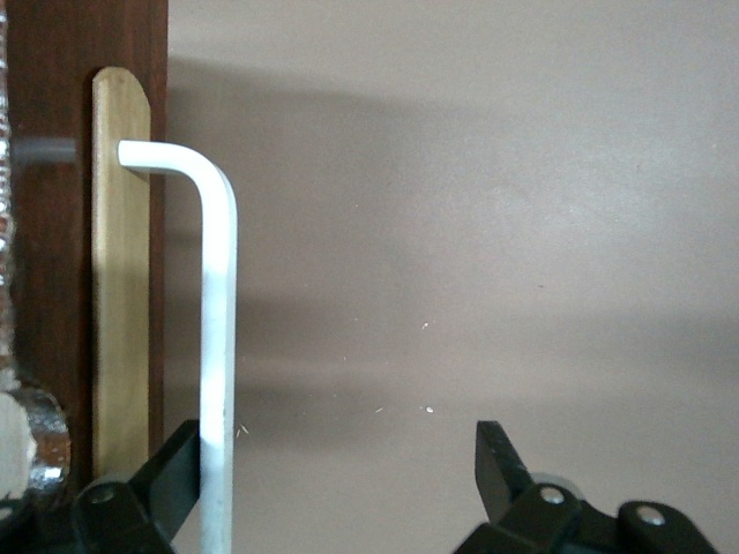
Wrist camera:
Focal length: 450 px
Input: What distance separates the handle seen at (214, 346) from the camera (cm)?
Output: 12.9 centimetres
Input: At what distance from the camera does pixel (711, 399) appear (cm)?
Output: 28.7 centimetres
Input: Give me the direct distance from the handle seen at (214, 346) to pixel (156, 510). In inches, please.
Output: 1.7 inches
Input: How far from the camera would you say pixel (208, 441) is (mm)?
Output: 133 millimetres
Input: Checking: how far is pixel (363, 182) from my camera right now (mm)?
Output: 280 millimetres
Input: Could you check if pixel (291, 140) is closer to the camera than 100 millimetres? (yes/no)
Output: no
